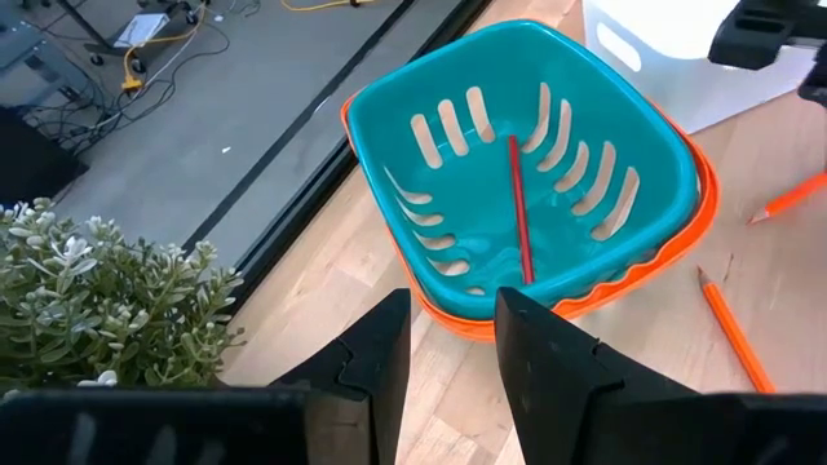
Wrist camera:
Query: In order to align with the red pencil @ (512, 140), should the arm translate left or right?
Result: Right for the red pencil @ (512, 140).
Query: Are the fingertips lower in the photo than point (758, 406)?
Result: No.
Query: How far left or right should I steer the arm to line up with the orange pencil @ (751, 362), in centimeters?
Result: 18.0 centimeters to the right, approximately.
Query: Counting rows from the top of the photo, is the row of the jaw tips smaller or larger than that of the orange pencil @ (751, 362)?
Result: The row number is smaller for the jaw tips.
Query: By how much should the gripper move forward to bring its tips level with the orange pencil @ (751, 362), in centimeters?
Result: Around 10.2 centimeters forward.
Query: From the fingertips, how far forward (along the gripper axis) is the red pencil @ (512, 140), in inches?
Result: 11.2 inches from the fingertips.
